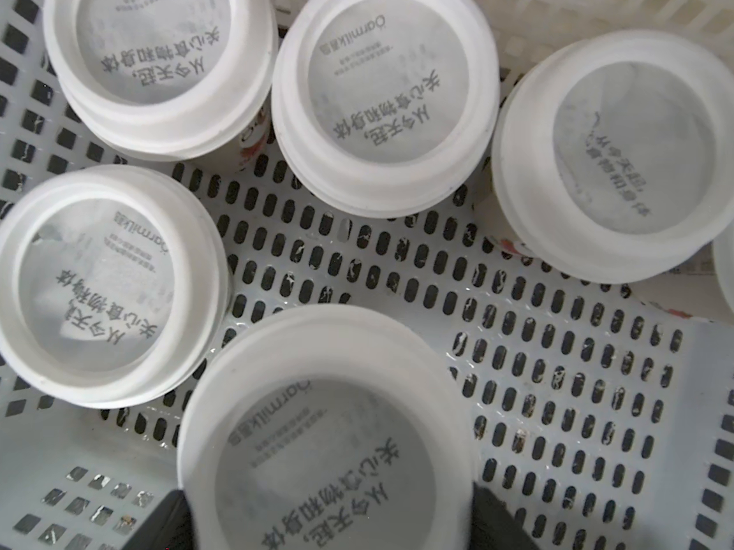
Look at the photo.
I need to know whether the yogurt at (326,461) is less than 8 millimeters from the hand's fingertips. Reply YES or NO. NO
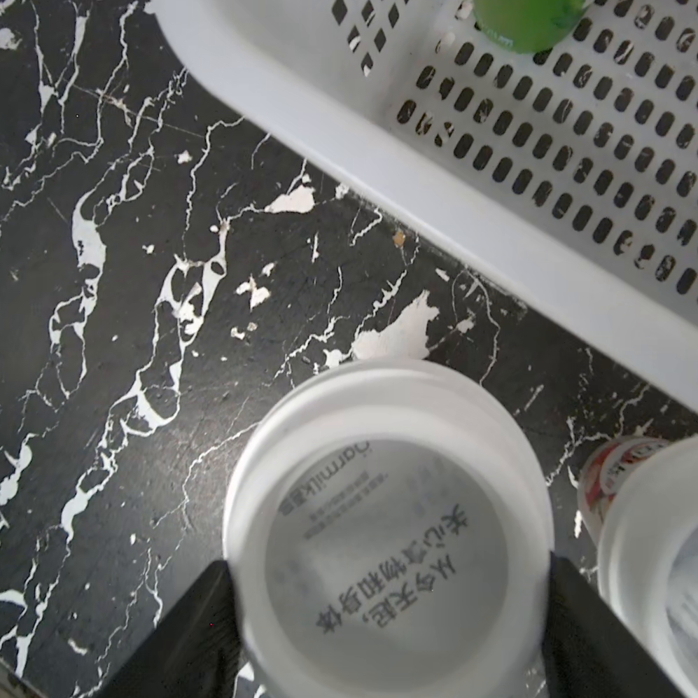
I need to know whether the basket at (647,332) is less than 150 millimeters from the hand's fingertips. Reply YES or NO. YES
